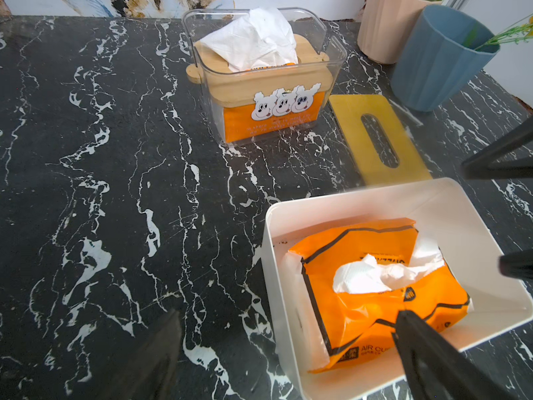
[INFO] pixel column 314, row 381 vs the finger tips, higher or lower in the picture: lower
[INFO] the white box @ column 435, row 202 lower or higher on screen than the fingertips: higher
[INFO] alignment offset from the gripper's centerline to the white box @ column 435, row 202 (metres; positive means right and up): 0.165, -0.034
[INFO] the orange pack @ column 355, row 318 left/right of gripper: right
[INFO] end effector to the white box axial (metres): 0.162
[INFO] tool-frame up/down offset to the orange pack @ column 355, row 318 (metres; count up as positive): -0.064
